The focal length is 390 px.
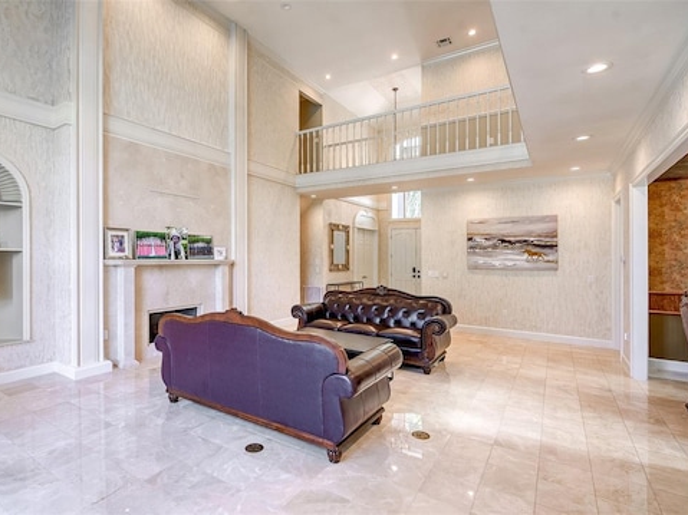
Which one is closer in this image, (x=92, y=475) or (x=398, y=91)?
(x=92, y=475)

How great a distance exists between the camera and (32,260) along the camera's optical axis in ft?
13.1

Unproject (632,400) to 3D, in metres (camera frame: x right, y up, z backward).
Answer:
(2.67, -1.34, -3.97)

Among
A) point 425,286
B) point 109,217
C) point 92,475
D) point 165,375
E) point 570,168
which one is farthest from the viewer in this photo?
point 425,286

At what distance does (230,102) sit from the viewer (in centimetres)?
625

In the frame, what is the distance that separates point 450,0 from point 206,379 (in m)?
6.32

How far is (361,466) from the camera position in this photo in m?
2.49

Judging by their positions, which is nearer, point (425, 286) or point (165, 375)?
point (165, 375)

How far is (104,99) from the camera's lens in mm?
4431

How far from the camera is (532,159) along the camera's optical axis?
545 cm

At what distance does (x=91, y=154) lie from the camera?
13.7 feet

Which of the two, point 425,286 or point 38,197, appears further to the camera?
point 425,286

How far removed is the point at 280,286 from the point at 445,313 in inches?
131

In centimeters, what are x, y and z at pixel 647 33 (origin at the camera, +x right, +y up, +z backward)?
(175, 131, -249)

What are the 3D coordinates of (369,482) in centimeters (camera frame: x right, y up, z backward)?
(14, -132, -232)

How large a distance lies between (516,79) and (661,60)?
853 millimetres

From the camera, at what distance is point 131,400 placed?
3443 mm

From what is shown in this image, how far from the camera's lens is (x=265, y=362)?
2787 millimetres

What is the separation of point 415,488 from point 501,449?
0.87 meters

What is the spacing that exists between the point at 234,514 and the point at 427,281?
6093 mm

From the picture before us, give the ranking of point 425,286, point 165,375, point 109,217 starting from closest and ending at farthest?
point 165,375 < point 109,217 < point 425,286

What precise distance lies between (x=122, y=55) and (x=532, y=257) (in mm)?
6733

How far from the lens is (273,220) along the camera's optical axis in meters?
7.19
